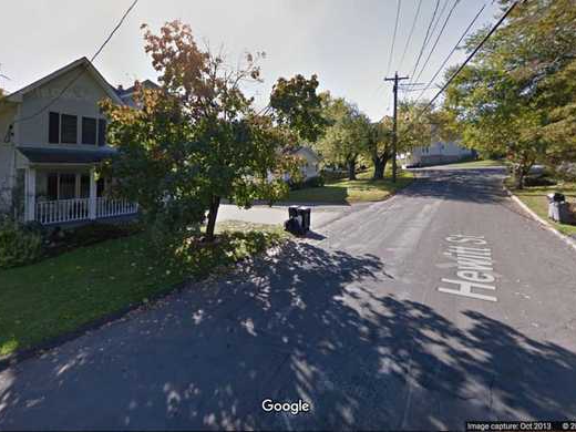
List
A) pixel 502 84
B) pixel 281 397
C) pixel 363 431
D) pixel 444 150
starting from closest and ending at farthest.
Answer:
1. pixel 363 431
2. pixel 281 397
3. pixel 502 84
4. pixel 444 150

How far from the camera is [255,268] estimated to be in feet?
24.8

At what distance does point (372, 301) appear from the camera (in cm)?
527

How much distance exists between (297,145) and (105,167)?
201 inches

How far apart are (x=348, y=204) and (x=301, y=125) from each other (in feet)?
32.8

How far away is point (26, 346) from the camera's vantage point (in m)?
4.45

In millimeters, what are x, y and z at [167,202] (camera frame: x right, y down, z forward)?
(-2592, -303, 7239)

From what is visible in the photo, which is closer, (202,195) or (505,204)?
(202,195)

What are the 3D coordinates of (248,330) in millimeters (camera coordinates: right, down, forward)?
(-531, 1615, 4548)

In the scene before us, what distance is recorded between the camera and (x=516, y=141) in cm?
1784

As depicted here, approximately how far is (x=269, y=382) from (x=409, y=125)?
32741mm

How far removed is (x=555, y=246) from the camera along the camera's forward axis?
8105 millimetres

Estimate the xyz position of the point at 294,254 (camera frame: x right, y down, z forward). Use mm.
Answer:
(203, 1036, 8635)

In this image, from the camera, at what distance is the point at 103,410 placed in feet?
10.3

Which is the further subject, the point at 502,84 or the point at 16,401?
the point at 502,84

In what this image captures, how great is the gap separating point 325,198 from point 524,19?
1316cm

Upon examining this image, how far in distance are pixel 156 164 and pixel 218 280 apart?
10.6ft

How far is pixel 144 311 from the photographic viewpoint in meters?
5.48

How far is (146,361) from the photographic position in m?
3.92

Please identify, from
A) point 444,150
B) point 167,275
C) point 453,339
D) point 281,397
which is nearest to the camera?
point 281,397

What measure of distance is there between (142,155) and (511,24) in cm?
1584

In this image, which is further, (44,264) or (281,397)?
(44,264)

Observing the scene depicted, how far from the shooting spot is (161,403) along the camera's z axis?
124 inches
